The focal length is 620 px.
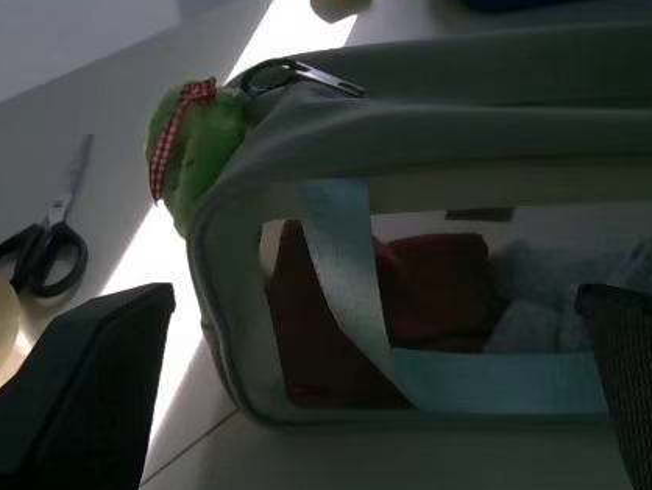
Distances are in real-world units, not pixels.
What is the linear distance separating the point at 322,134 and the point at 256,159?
0.077 ft

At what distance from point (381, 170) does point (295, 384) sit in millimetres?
125

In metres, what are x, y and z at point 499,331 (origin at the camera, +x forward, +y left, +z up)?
(0.278, -0.078, -0.039)

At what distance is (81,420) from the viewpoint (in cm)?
6.5

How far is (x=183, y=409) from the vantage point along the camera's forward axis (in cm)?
31.3

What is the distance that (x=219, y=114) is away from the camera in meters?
0.227

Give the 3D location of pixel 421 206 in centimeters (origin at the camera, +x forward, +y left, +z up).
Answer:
(20.9, -3.2, 1.3)

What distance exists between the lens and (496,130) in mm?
193

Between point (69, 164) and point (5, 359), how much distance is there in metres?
0.208

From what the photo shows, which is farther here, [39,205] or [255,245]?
[39,205]

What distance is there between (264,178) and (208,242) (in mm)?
34

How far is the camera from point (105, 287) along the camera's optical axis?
375mm

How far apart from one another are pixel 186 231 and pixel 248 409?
0.346ft

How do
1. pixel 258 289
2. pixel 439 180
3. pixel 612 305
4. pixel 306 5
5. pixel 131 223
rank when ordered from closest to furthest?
1. pixel 612 305
2. pixel 439 180
3. pixel 258 289
4. pixel 131 223
5. pixel 306 5

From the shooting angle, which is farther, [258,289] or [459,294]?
[459,294]

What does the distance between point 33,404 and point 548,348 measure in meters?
0.238

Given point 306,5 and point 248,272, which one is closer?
point 248,272

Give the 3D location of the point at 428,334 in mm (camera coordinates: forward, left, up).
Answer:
(284, -47, -41)

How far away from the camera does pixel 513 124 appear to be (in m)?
0.194

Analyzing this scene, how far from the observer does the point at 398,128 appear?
19.6 centimetres

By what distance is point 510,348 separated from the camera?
269 mm

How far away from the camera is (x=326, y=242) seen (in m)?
0.212

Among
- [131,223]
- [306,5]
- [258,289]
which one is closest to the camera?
[258,289]
